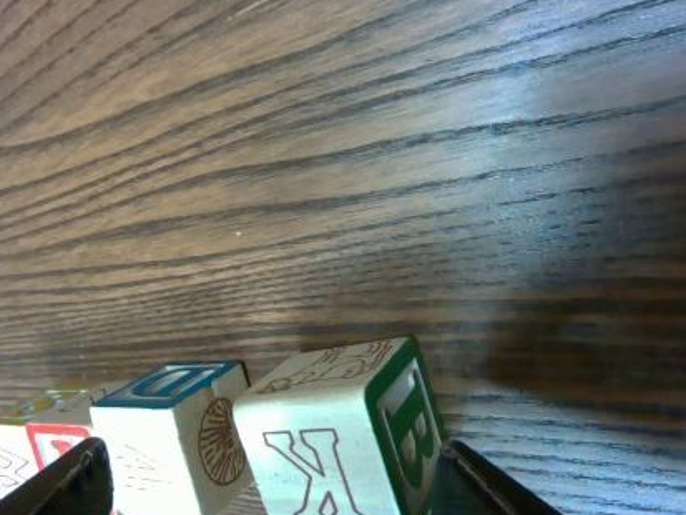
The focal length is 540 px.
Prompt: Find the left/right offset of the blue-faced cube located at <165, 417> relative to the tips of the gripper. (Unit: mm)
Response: Left 23 mm

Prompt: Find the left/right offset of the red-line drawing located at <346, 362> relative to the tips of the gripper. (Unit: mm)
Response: Right 16 mm

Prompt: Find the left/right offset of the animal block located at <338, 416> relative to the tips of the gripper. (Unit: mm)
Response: Right 12 mm

